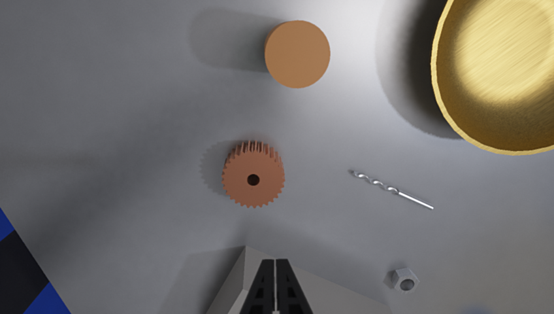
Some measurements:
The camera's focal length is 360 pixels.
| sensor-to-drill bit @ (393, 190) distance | 28.3 cm |
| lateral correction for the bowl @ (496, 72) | Right |
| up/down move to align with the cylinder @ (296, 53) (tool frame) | Up: 7.9 cm |
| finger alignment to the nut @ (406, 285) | Right: 11.8 cm / down: 12.2 cm |
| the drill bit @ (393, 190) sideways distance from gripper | Right: 9.5 cm |
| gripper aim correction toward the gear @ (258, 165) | Left: 1.0 cm / up: 0.1 cm |
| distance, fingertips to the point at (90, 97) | 19.0 cm |
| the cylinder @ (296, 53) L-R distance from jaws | Right: 1.3 cm |
